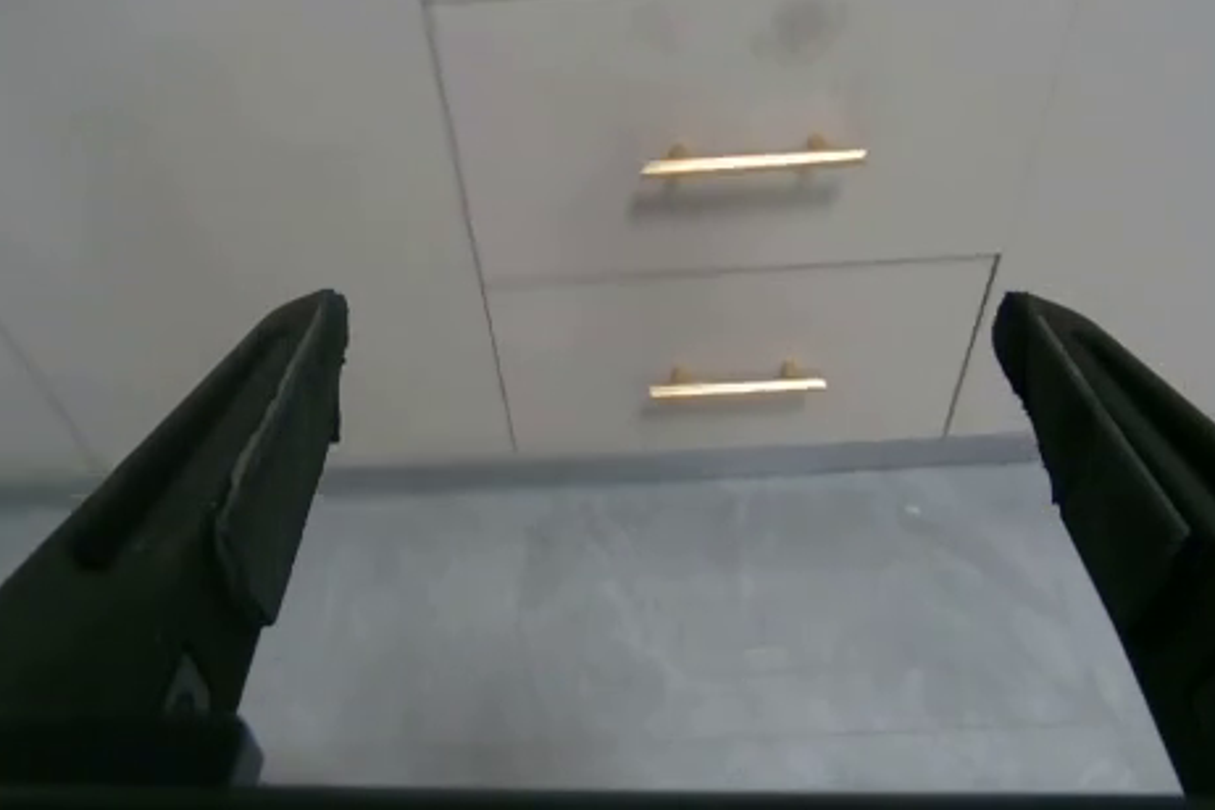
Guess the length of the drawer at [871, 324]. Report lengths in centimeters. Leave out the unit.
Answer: 40.6
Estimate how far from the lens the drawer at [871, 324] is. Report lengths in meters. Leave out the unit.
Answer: 0.733
